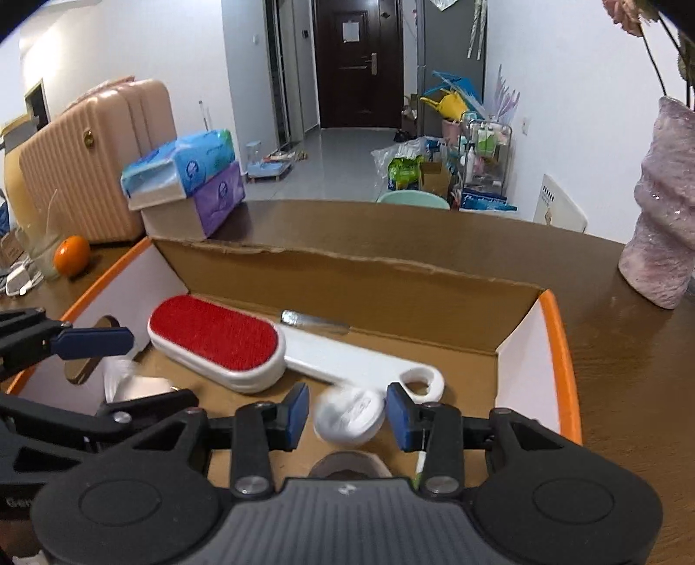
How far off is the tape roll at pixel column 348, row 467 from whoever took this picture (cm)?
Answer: 14.6cm
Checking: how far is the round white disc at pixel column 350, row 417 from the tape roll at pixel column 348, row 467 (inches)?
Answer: 1.1in
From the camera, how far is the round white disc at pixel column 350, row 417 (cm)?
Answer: 14.4cm
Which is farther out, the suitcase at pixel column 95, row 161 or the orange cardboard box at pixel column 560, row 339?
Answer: the suitcase
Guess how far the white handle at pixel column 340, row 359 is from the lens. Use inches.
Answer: 8.0in
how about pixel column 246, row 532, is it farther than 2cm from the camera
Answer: yes
